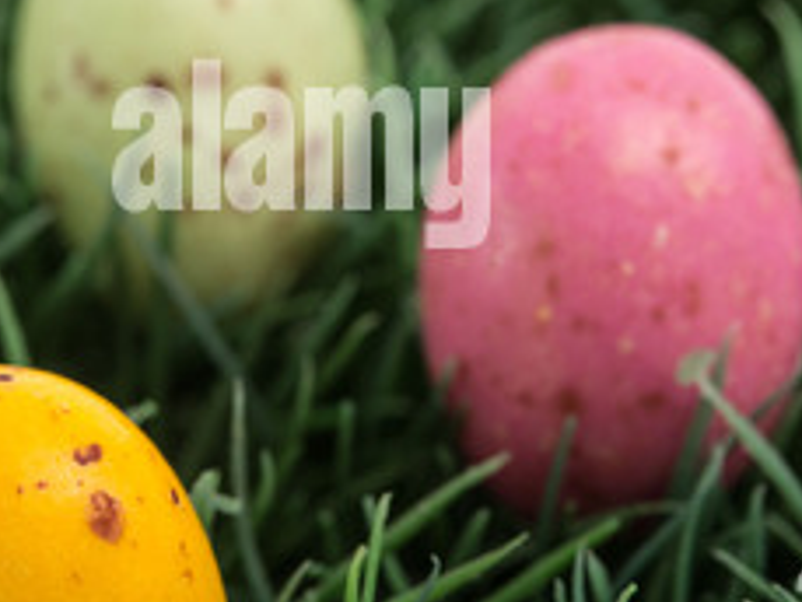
Operator: How far away from the viewer does the speckled pink egg @ [618, 264] sit, in centimetres? Digits only.
Robot: 21.0
Operator: How far away from the viewer does the speckled white egg @ [162, 40] sit, in centimetres? Digits only.
Robot: 22.7
Operator: How far away from the viewer does the surface at [583, 425] sit, in centimetres? Digits only.
Robot: 21.4
Operator: How far away from the viewer does the surface at [166, 204] sit, in centimetres? Digits only.
Robot: 23.0
Operator: How far away from the viewer does the surface at [29, 187] sit, in centimetres? Digits only.
Robot: 23.9
